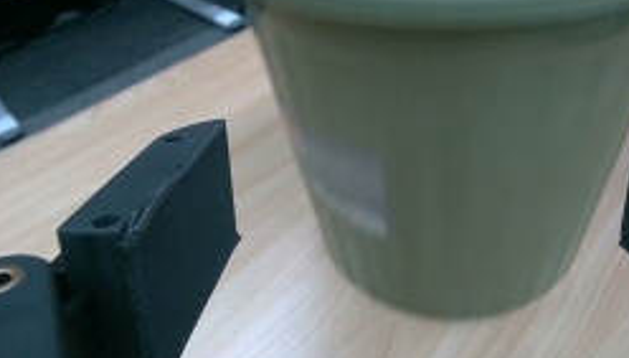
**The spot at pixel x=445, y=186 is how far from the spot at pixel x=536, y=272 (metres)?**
0.094 m

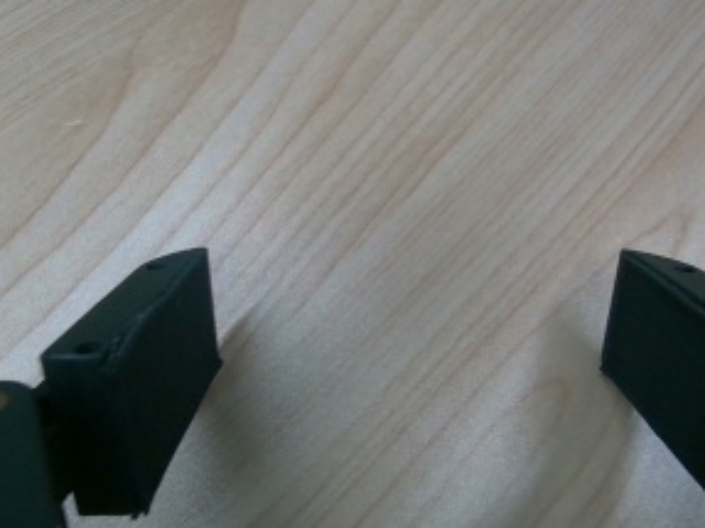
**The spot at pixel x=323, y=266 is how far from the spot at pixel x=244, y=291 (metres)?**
0.017 m

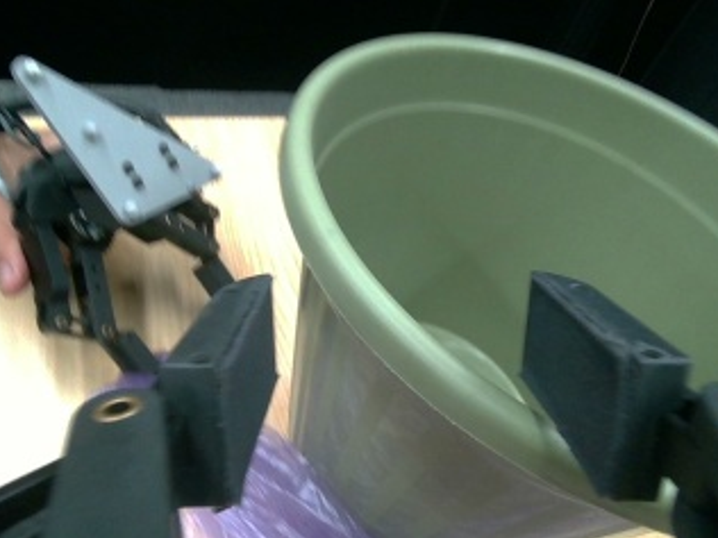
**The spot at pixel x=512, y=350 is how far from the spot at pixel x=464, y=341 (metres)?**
0.027 m

